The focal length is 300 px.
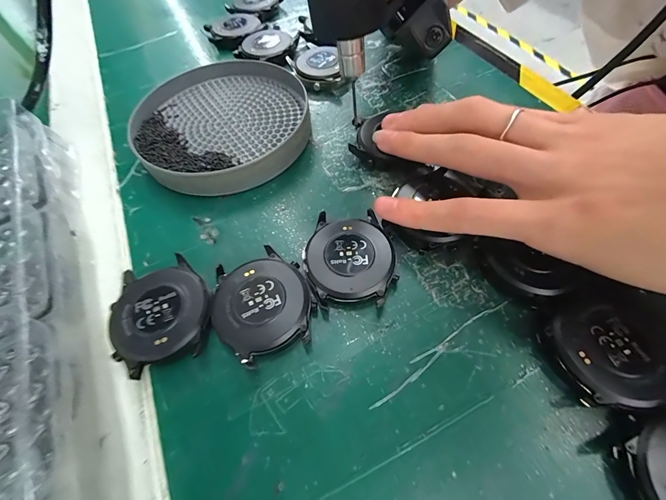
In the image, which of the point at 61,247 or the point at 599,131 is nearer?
the point at 599,131

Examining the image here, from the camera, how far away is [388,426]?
0.387ft

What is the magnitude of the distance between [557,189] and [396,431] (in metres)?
0.111

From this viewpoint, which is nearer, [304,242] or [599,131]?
[599,131]

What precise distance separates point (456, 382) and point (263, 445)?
0.265 ft

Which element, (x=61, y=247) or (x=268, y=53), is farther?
(x=268, y=53)

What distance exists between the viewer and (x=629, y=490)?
10.2 cm

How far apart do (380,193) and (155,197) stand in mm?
138

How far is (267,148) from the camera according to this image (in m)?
0.191

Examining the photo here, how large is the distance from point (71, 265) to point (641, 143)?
245 mm

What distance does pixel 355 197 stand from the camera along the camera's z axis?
0.178 m

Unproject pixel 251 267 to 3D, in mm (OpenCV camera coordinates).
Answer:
(-39, 8, 148)

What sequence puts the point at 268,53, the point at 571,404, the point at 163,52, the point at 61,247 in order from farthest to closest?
the point at 163,52 → the point at 268,53 → the point at 61,247 → the point at 571,404

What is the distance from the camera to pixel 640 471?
102 mm

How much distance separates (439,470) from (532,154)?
0.129 meters

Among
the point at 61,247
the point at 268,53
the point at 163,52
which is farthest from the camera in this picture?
the point at 163,52

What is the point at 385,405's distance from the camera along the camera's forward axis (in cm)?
12.2

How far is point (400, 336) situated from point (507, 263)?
60 mm

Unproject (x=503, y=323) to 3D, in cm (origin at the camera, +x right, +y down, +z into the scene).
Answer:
(7.6, 3.3, 13.5)

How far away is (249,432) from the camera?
4.74 inches

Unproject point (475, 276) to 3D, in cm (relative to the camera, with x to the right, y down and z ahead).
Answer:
(6.9, 1.3, 14.8)

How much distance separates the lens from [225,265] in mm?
160

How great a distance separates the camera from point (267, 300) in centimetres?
13.7
